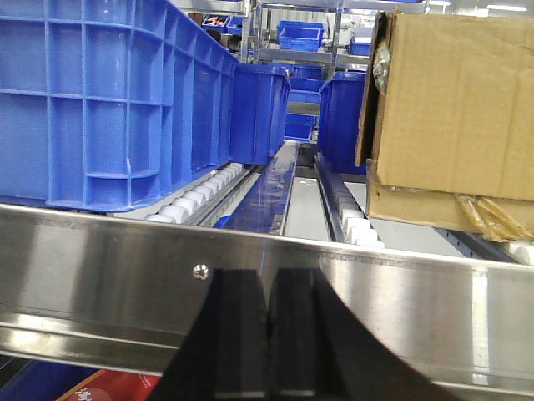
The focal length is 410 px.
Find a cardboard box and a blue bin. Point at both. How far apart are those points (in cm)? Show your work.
Cardboard box: pixel (447, 131), depth ≈ 38.5 cm
Blue bin: pixel (260, 85), depth ≈ 69.3 cm
Offset in the image plane ≈ 21.3 cm
Depth offset = 69.3 - 38.5 = 30.8 cm
Straight-line distance = √(offset in the image plane² + depth offset²) = √(21.3² + 30.8²) = 37.4 cm
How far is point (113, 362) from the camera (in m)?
0.240
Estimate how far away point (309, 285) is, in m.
0.103
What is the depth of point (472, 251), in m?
0.411
